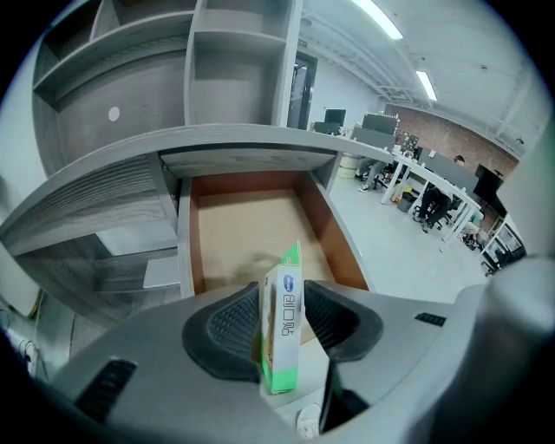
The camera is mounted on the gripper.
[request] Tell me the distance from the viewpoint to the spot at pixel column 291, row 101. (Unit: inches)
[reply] 106.1
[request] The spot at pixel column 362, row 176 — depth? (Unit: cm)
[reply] 249.3
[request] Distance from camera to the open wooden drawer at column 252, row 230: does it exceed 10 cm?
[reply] Yep
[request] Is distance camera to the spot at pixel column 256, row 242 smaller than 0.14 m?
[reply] Nope
